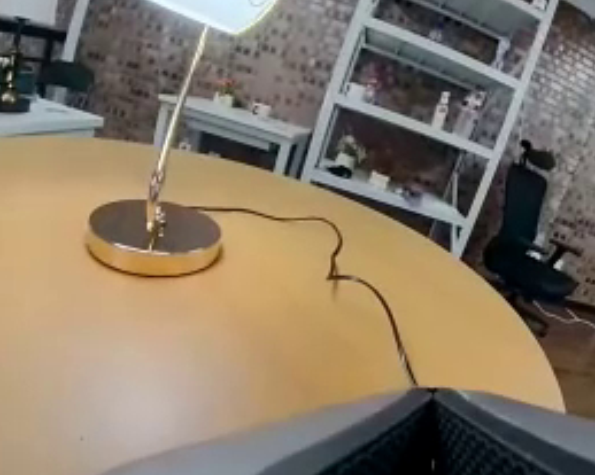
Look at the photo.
The surface at (462, 33) — depth? Reply in plain English. Answer: About 1.94 m from the camera.
how far between the surface at (361, 26) and the surface at (306, 352)
Reply in plain English. Answer: approx 1.70 m
Report the depth value at the surface at (138, 134). Reply in plain English. Answer: Roughly 2.68 m.
Work out which of the surface at (586, 69) and the surface at (345, 301) is closer to the camera. Reply in plain English. Answer: The surface at (345, 301) is closer.
distance camera the surface at (504, 76)
Reply in plain English. Answer: That's 1.46 m.
Please tell me whether the surface at (361, 26) or the surface at (306, 352) is farther from the camera. Reply in plain English. Answer: The surface at (361, 26), it's more distant.
In the actual world, the surface at (138, 134) is how far from the surface at (345, 301)? Reply in plain English. Answer: I'd say 2.74 m.
For the log: distance between the surface at (586, 69) and the surface at (462, 33)? Reply in plain English. Answer: Around 1.03 m.
